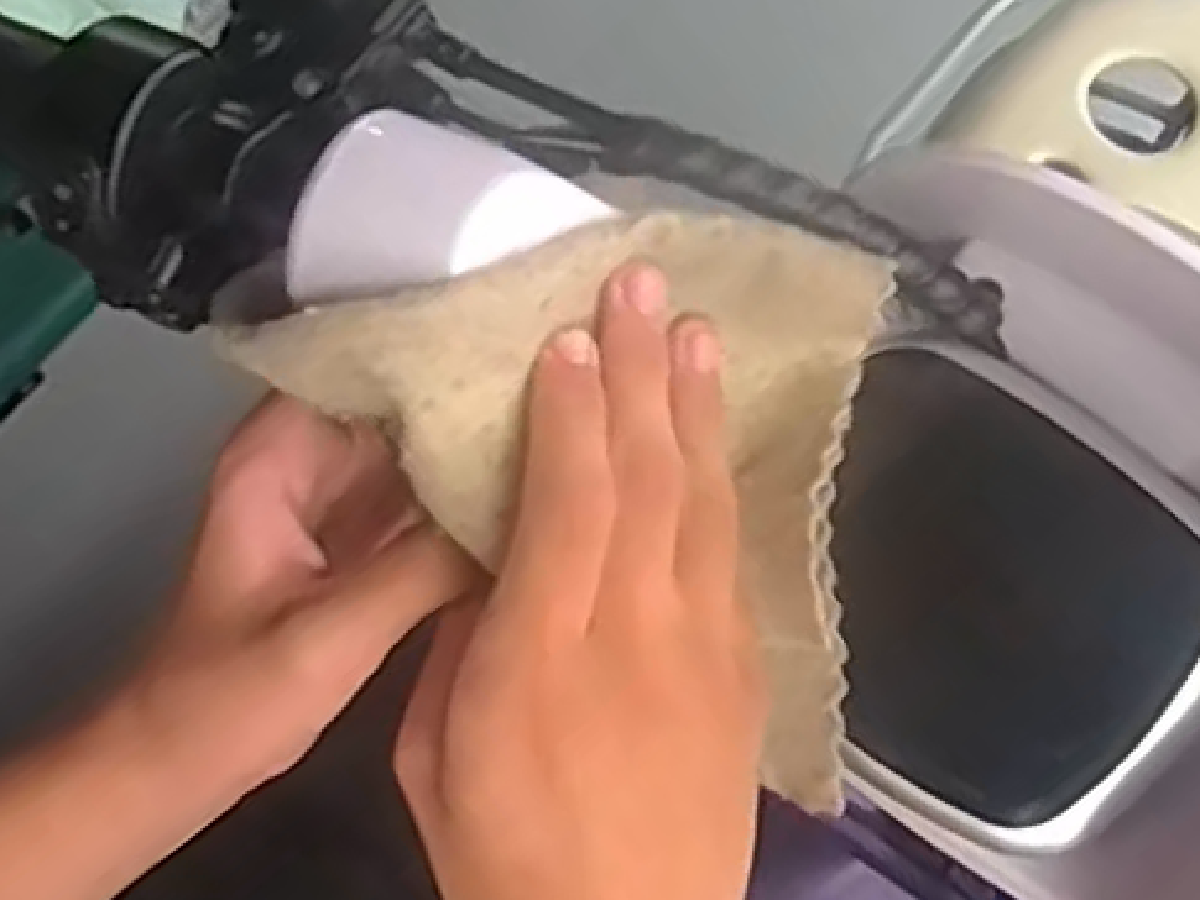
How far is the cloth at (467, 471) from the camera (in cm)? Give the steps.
Edge pixels: (226, 330), (839, 810)
True size: about 18.6 cm
Size in the image = sqrt((839 - 226)^2 + (810 - 330)^2) = 779 px
Focal length: about 1380 px
Distance = focal length * true size / size in the image = 1380 * 18.6 / 779 = 32.9 cm
